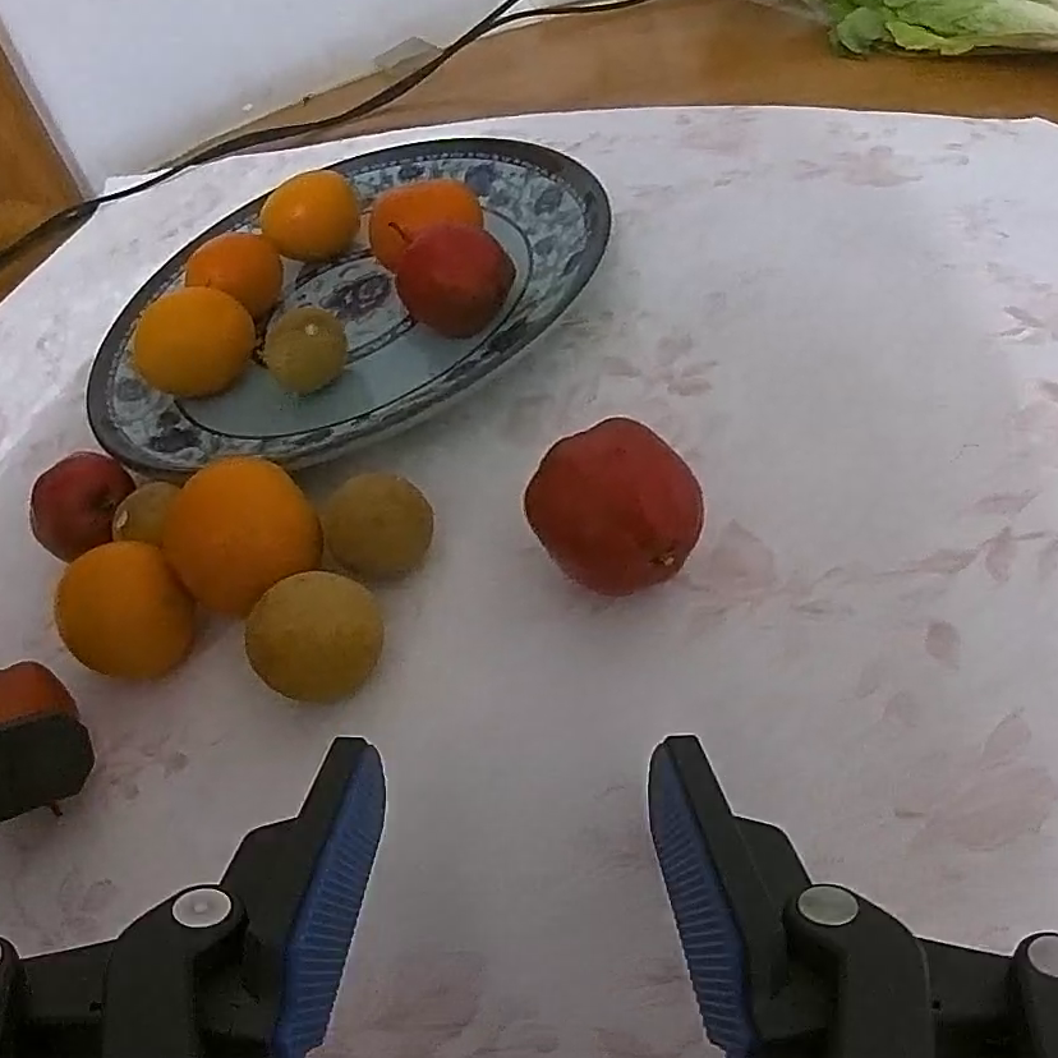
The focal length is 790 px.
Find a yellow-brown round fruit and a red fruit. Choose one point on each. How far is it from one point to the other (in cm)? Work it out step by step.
Yellow-brown round fruit: at (316, 628), depth ≈ 14.4 cm
Red fruit: at (615, 501), depth ≈ 13.9 cm
Offset across the image ≈ 5.9 cm
Depth offset = 14.4 - 13.9 = 0.5 cm
Distance = sqrt(offset across the image^2 + depth offset^2) = sqrt(5.9^2 + 0.5^2) = 5.9 cm
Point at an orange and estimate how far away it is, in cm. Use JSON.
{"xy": [238, 530], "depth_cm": 15.4}
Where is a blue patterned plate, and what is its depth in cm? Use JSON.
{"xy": [543, 207], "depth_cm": 24.0}
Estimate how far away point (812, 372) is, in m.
0.181
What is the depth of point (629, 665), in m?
0.147
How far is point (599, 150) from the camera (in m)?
0.284
